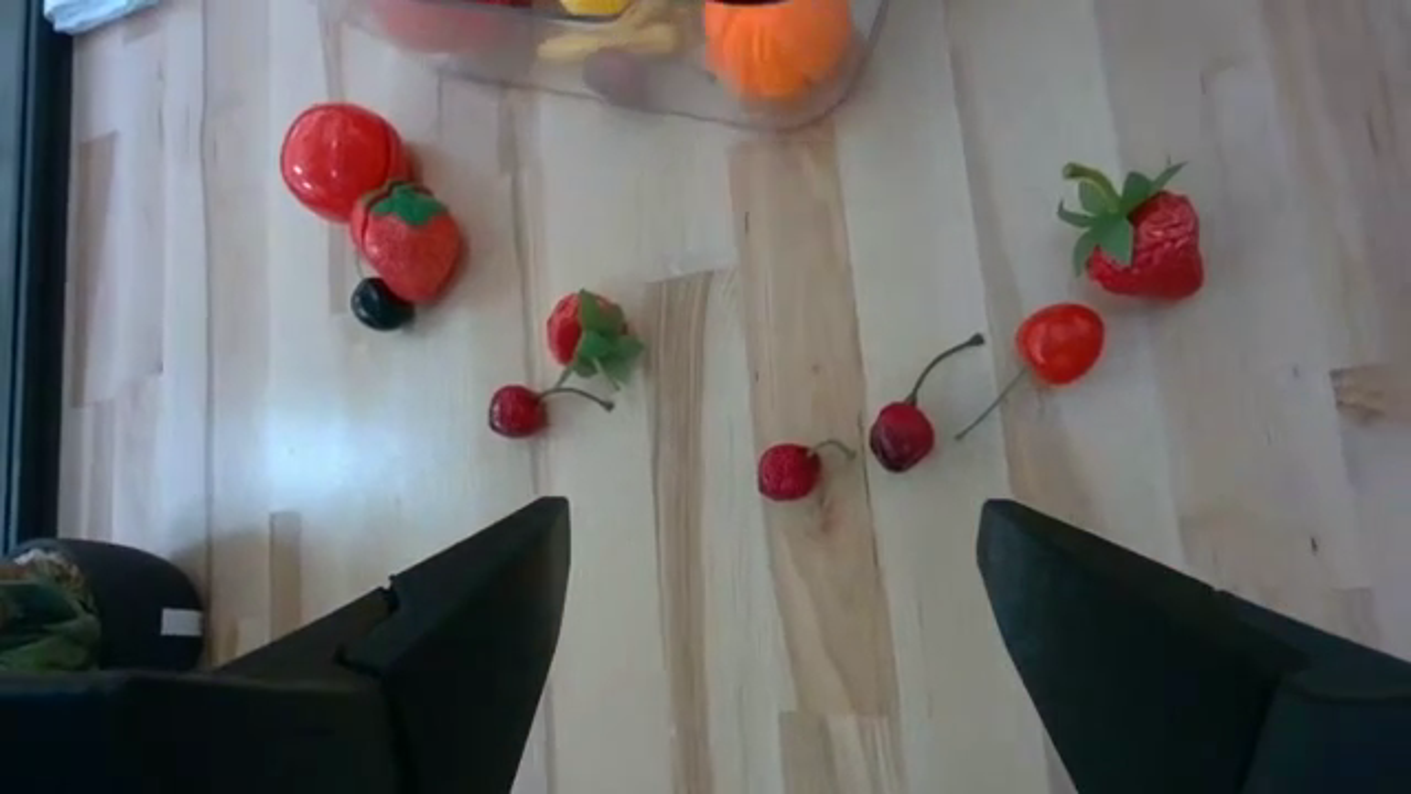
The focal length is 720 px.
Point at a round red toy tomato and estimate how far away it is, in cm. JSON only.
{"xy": [345, 155], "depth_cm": 31.4}
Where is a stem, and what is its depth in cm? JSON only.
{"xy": [977, 340], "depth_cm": 24.2}
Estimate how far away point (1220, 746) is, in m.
0.063
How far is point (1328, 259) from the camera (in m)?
0.208
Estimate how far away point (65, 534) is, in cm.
42.3
